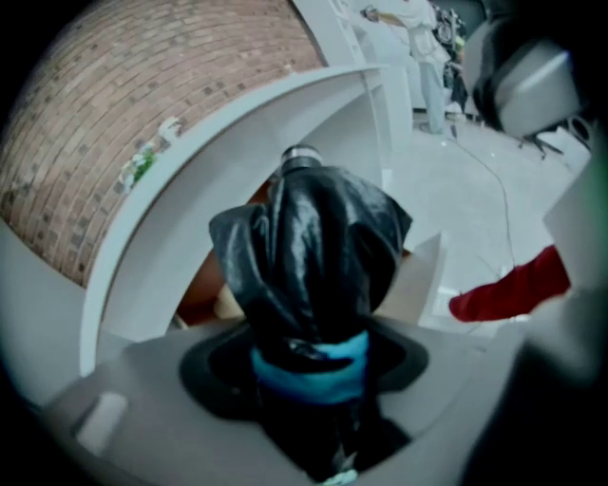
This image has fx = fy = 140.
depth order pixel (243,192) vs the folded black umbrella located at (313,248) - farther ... pixel (243,192)
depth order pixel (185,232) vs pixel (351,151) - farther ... pixel (351,151)
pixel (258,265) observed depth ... 2.8 inches
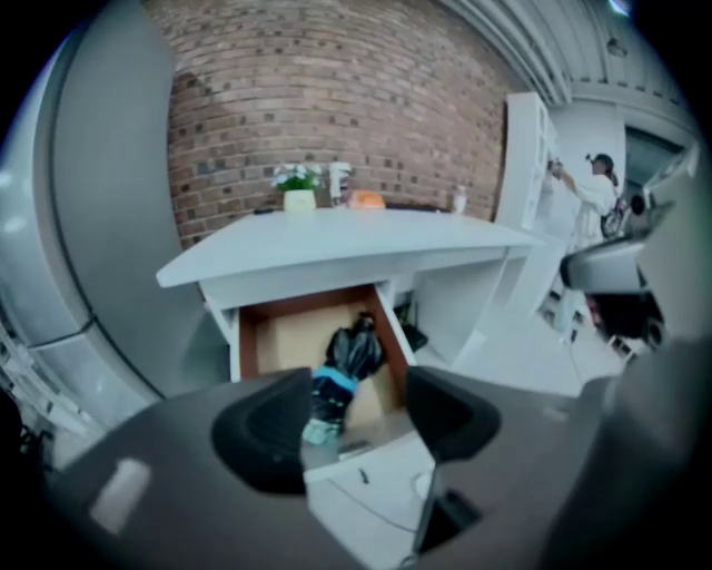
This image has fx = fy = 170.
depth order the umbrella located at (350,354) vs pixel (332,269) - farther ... the umbrella located at (350,354)
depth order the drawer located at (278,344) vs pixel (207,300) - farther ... the drawer located at (278,344)
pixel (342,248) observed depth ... 7.6 inches
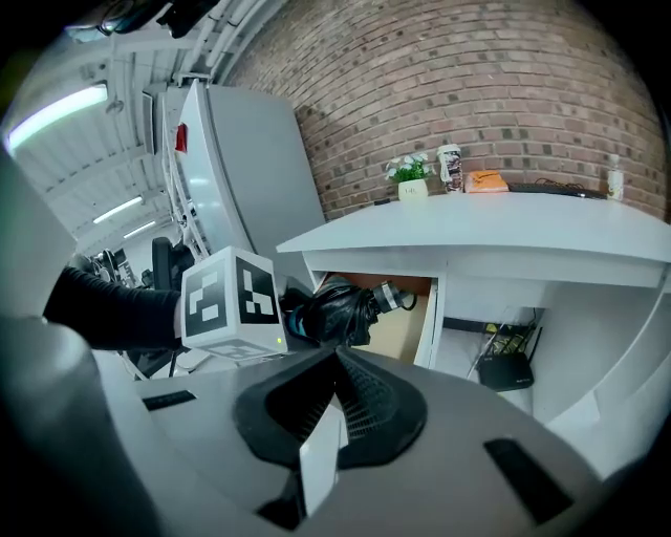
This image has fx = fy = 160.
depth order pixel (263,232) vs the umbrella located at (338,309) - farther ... pixel (263,232)
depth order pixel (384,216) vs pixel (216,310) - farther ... pixel (384,216)
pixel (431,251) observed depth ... 8.4 inches
